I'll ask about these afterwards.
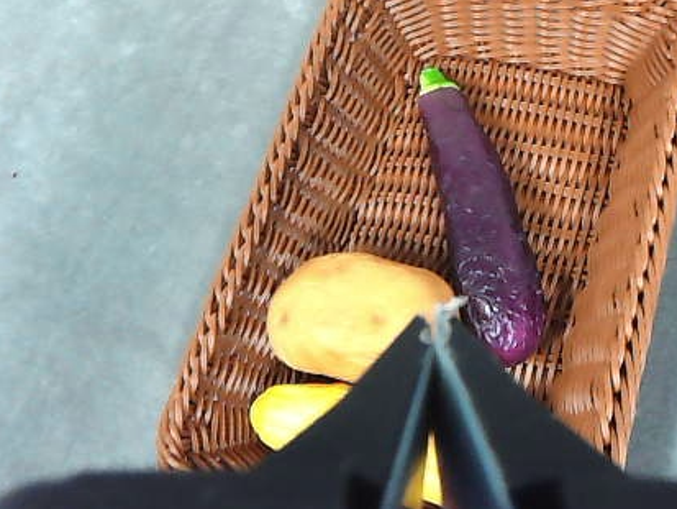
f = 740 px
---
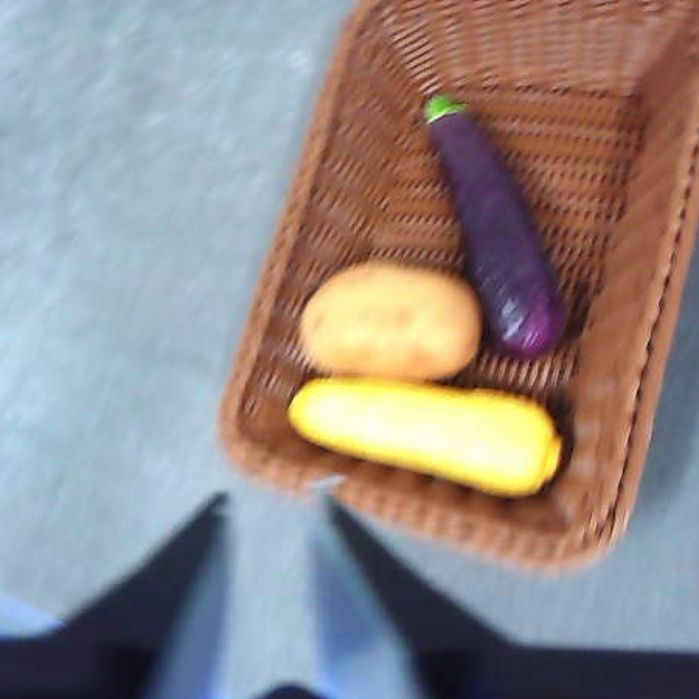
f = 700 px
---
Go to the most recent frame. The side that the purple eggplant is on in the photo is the right.
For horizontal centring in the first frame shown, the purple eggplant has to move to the left.
